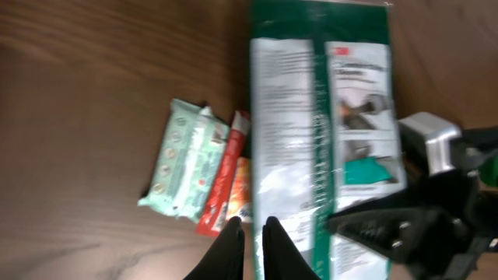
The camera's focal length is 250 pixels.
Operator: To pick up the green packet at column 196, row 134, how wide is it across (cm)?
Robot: 6 centimetres
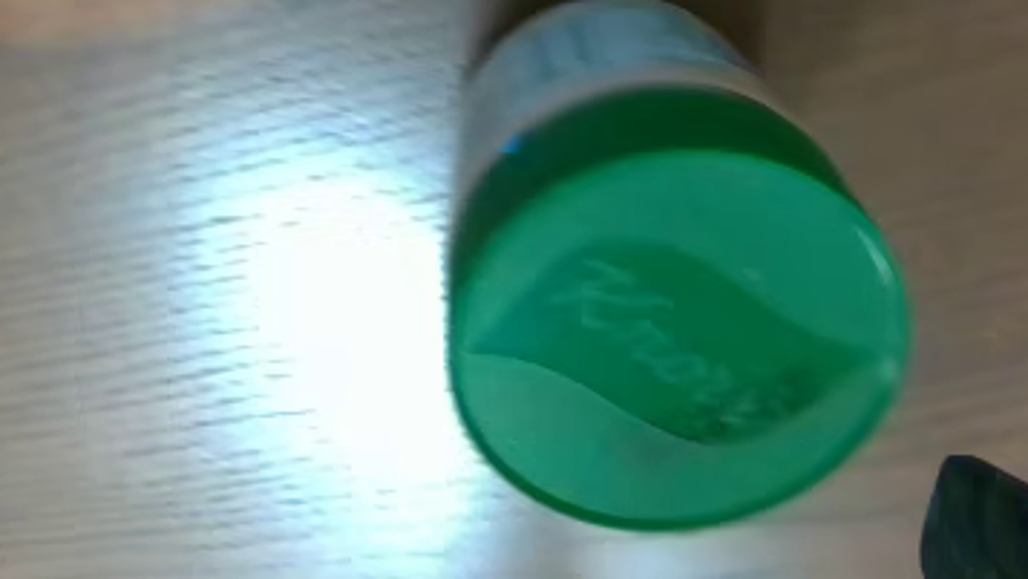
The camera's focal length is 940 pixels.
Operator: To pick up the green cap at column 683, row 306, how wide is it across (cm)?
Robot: 6 centimetres
